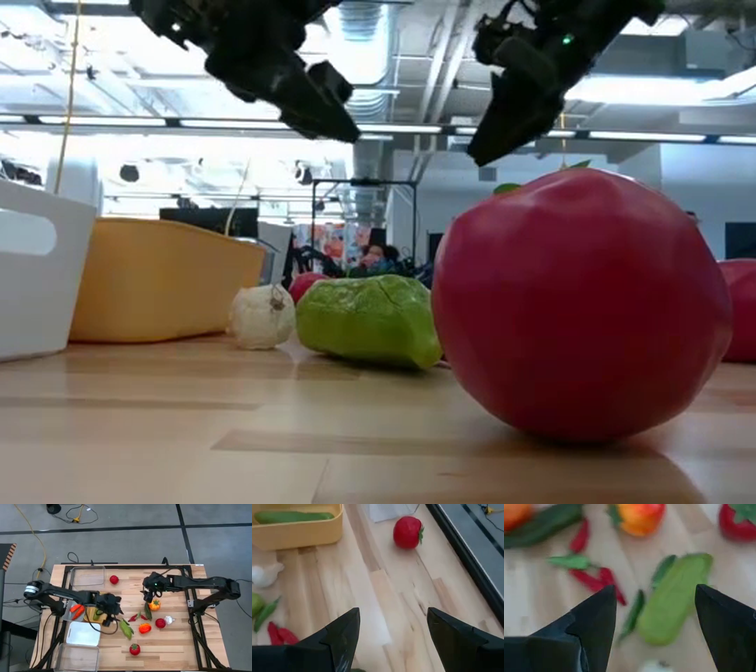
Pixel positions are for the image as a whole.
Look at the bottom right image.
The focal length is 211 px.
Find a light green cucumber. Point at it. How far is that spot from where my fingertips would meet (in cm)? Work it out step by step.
Where the fingertips would meet: at (656, 595), depth ≈ 11.0 cm
Light green cucumber: at (674, 599), depth ≈ 21.0 cm
Ahead = object depth - fingertip depth = 21.0 - 11.0 = 10.0 cm
Right of the fingertips ≈ 2.7 cm
Down from the fingertips ≈ 2.1 cm
Distance = sqrt(ahead^2 + right^2 + down^2) = sqrt(10.0^2 + 2.7^2 + 2.1^2) = 10.6 cm
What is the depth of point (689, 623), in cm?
24.1
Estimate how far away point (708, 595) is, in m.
0.090
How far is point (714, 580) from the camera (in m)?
0.264
